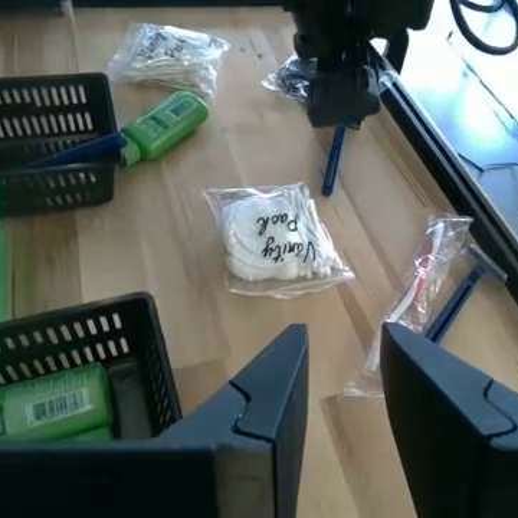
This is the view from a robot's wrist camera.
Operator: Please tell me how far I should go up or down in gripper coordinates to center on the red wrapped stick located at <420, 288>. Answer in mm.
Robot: down: 94 mm
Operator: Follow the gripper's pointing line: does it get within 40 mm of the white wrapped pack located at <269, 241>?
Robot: no
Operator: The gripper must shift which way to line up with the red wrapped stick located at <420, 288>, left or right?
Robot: right
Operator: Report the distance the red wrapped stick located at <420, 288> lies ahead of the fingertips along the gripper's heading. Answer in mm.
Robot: roughly 236 mm
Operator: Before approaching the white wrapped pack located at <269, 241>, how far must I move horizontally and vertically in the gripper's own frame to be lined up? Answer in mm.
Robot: left: 39 mm; down: 53 mm
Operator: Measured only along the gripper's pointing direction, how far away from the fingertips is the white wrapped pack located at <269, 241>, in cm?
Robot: roughly 22.9 cm
